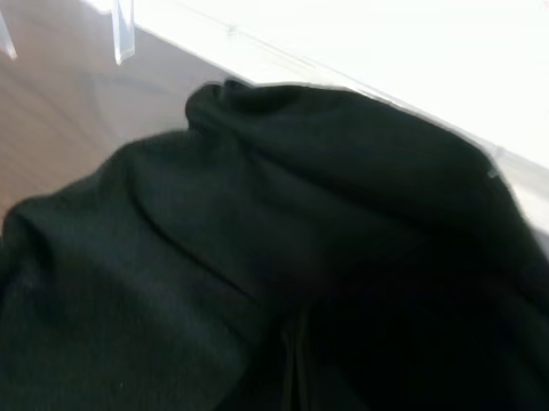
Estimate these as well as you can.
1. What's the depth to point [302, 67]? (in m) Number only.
0.310
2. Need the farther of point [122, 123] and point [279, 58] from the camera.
point [279, 58]
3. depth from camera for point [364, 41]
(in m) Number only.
0.271
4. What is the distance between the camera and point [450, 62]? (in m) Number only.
0.250
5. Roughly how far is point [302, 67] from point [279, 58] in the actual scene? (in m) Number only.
0.022
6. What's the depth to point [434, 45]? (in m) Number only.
0.248
